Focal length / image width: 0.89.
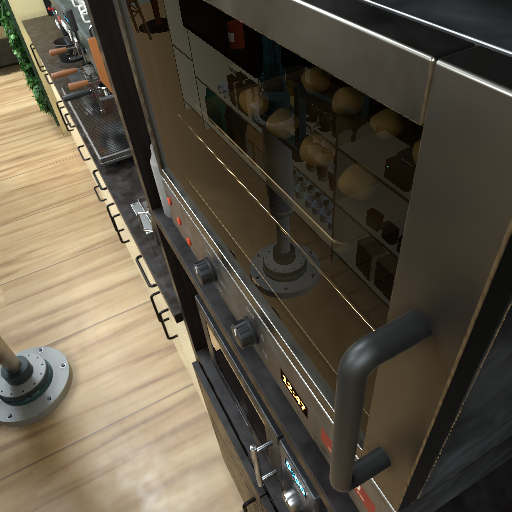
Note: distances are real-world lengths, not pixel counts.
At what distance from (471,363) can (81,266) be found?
2659 mm

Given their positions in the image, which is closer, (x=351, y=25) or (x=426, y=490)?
(x=351, y=25)

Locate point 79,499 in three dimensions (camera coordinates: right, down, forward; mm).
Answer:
(-665, 918, 1737)

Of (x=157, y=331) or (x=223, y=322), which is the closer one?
(x=223, y=322)

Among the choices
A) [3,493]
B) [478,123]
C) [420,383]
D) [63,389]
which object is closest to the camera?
[478,123]

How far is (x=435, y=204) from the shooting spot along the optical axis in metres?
0.20

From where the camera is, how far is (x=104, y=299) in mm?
2453

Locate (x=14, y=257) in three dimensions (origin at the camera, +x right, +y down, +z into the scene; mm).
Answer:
(-1443, 9, 2755)

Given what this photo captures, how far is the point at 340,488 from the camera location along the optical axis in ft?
1.09

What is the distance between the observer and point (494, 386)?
287mm

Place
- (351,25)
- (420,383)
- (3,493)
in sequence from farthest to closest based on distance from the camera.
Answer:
(3,493)
(420,383)
(351,25)

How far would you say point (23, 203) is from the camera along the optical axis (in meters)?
3.15

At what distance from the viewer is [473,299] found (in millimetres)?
197

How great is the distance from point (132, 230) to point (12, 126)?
3.22 m

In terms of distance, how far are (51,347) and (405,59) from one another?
91.62 inches

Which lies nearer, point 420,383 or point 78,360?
point 420,383

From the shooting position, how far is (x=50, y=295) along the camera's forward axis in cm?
250.7

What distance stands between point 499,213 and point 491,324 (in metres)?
0.07

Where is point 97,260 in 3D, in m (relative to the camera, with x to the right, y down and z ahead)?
(-0.920, 0.026, 2.676)

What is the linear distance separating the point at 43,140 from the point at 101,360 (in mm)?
2358

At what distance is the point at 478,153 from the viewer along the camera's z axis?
16.5 centimetres

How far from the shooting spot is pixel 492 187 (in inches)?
6.49

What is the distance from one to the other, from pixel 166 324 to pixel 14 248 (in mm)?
1382
